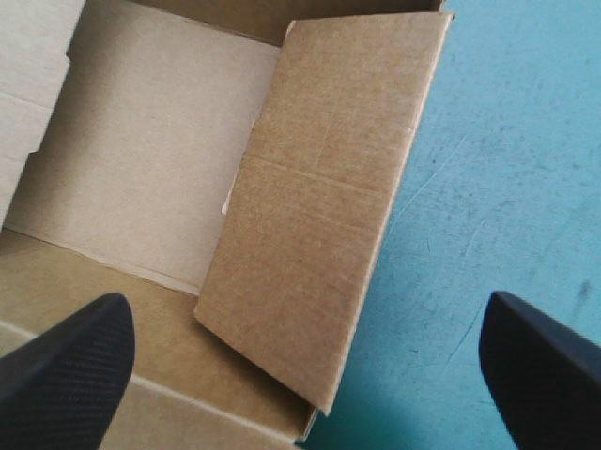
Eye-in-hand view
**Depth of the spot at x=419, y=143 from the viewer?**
The spot at x=419, y=143 sits about 306 millimeters away.

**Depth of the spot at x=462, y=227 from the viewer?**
The spot at x=462, y=227 sits about 297 millimeters away.

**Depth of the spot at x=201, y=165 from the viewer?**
The spot at x=201, y=165 sits about 315 millimeters away.

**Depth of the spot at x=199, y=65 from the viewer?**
The spot at x=199, y=65 sits about 325 millimeters away.

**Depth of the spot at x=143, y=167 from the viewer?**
The spot at x=143, y=167 sits about 319 millimeters away.

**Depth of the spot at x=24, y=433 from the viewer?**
The spot at x=24, y=433 sits about 78 millimeters away.

